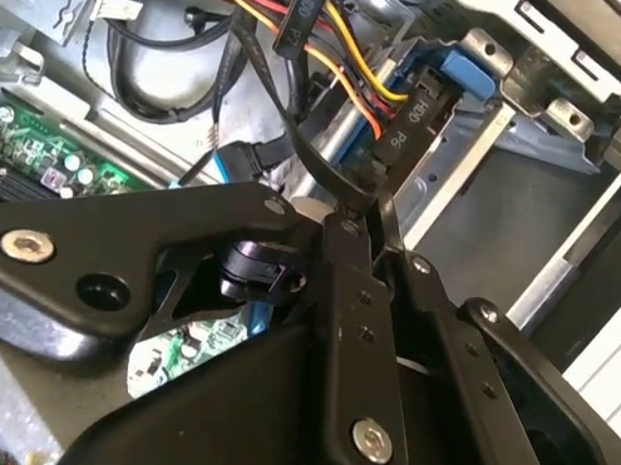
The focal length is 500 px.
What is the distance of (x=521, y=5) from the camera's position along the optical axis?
13.4cm

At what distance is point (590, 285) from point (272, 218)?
0.110 meters

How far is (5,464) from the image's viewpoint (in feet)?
1.140

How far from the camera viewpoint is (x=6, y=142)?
291mm

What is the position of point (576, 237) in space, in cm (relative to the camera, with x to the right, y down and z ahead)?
(8.6, 0.2, 15.6)

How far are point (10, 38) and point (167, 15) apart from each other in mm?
81

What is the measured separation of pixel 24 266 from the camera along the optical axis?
6.9cm

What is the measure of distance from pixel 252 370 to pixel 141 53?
0.265 metres

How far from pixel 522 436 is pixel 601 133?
0.119 m

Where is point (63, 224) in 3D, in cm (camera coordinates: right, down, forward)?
(-3.8, -0.1, 7.9)

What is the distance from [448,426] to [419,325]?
0.027 m

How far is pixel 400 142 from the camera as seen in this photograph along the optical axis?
0.518ft

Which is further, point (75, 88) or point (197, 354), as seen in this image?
point (197, 354)

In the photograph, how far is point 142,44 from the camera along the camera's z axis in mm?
265

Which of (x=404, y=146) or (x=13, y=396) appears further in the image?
(x=404, y=146)

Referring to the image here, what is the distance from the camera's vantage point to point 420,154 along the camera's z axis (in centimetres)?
16.0

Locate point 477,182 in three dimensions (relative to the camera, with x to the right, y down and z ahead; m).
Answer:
(0.099, -0.030, 0.288)

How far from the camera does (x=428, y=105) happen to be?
0.507 feet

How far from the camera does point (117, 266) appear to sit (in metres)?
0.076

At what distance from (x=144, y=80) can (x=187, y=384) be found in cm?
26.6

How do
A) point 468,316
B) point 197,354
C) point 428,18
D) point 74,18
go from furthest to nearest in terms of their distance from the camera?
1. point 197,354
2. point 74,18
3. point 428,18
4. point 468,316

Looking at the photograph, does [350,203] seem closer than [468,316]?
No

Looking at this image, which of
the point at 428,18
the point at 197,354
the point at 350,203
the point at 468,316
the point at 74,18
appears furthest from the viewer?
the point at 197,354
